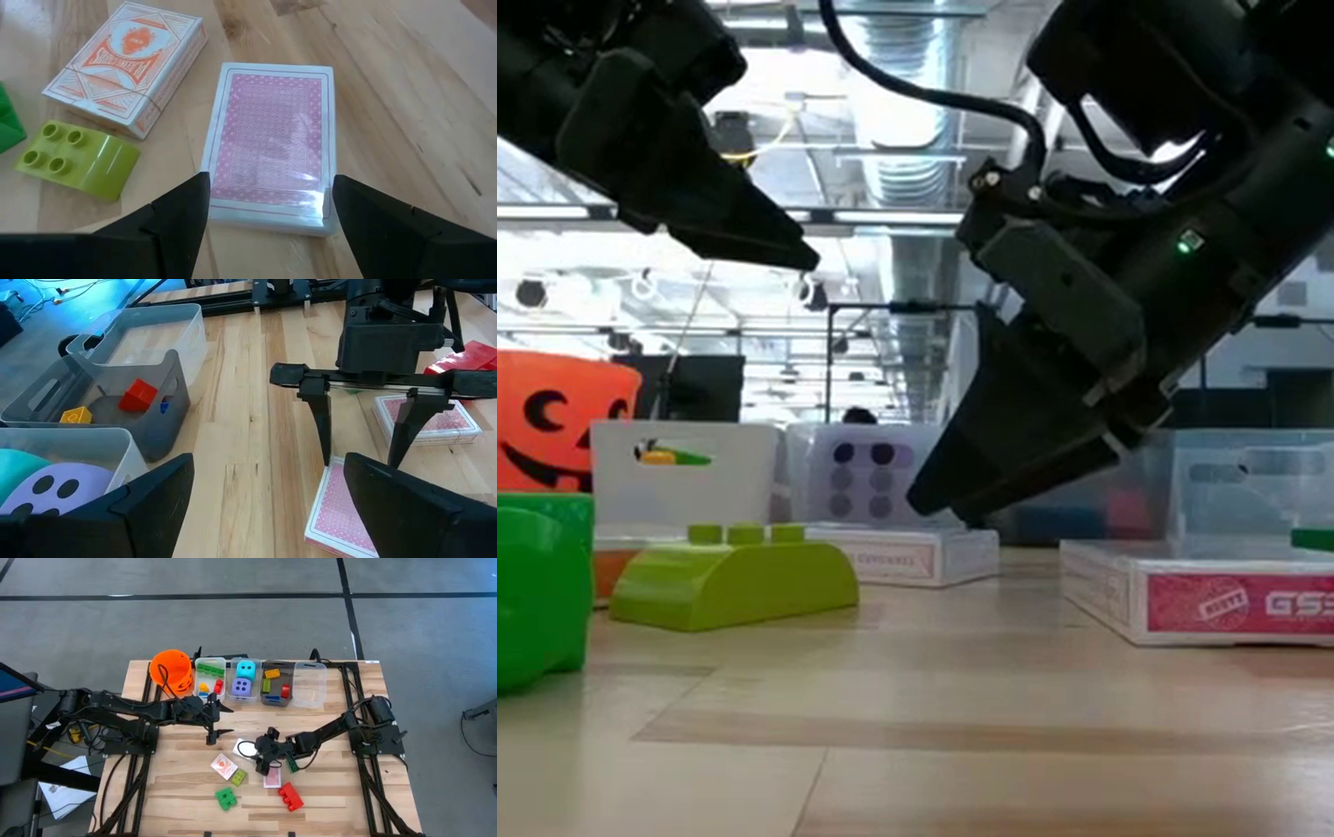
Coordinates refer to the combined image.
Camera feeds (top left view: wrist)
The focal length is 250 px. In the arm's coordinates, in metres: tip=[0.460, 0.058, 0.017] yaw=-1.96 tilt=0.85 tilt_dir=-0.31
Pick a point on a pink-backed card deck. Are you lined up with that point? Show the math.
Pink-backed card deck: at (270, 155)
Where the gripper would land if it went straight down: (273, 188)
Error right in the picture ≈ -0.001 m
Error up in the picture ≈ 0.017 m
Picture right, in the arm's axes = (cos(yaw), sin(yaw)) = (cos(-1.96), sin(-1.96)) = (-0.379, -0.925)
Picture up, in the arm's axes = (-sin(yaw), cos(yaw)) = (0.925, -0.379)
Move = error right × picture right + error up × picture up = -0.001 × (-0.379, -0.925) + 0.017 × (0.925, -0.379) = (0.016, -0.006) m
New position = tip + move = (0.460, 0.058) + (0.016, -0.006) = (0.476, 0.052) m
Length of the move = √(0.016² + (-0.006)²) = 0.017 m
Lined up (within 0.02 m)? 0.017 < 0.02, so yes
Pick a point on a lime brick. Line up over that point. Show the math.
Lime brick: at (78, 158)
Where the gripper would land if it went straight down: (273, 188)
Error right in the picture ≈ -0.101 m
Error up in the picture ≈ 0.017 m
Picture right, in the arm's axes = (cos(yaw), sin(yaw)) = (cos(-1.96), sin(-1.96)) = (-0.379, -0.925)
Picture up, in the arm's axes = (-sin(yaw), cos(yaw)) = (0.925, -0.379)
Move = error right × picture right + error up × picture up = -0.101 × (-0.379, -0.925) + 0.017 × (0.925, -0.379) = (0.054, 0.087) m
New position = tip + move = (0.460, 0.058) + (0.054, 0.087) = (0.514, 0.145) m
Length of the move = √(0.054² + 0.087²) = 0.102 m
Lined up already (within 0.02 m)? 0.102 ≥ 0.02, so no
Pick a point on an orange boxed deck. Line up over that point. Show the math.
Orange boxed deck: at (127, 66)
Where the gripper would land if it went straight down: (273, 188)
Error right in the picture ≈ -0.088 m
Error up in the picture ≈ 0.080 m
Picture right, in the arm's axes = (cos(yaw), sin(yaw)) = (cos(-1.96), sin(-1.96)) = (-0.379, -0.925)
Picture up, in the arm's axes = (-sin(yaw), cos(yaw)) = (0.925, -0.379)
Move = error right × picture right + error up × picture up = -0.088 × (-0.379, -0.925) + 0.080 × (0.925, -0.379) = (0.107, 0.051) m
New position = tip + move = (0.460, 0.058) + (0.107, 0.051) = (0.567, 0.109) m
Length of the move = √(0.107² + 0.051²) = 0.119 m
Lined up already (within 0.02 m)? 0.119 ≥ 0.02, so no
